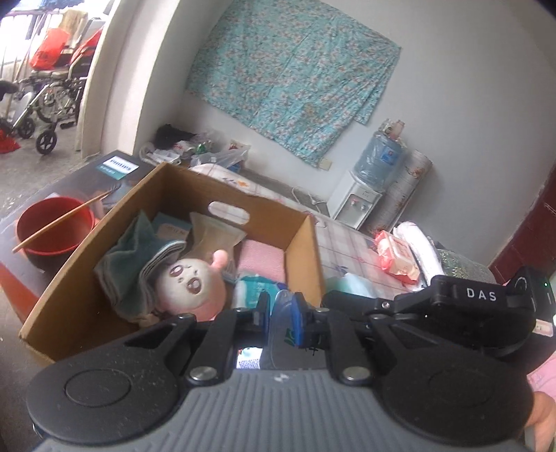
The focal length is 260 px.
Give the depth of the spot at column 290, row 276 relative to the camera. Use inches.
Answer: 17.0 inches
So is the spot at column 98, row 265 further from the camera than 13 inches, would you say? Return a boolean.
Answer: false
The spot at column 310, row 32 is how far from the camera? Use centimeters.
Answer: 137.5 centimeters
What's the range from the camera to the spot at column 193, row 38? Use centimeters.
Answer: 127.8 centimeters
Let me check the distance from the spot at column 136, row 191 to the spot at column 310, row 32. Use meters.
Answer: 1.771 meters
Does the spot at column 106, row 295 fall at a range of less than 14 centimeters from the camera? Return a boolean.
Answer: false
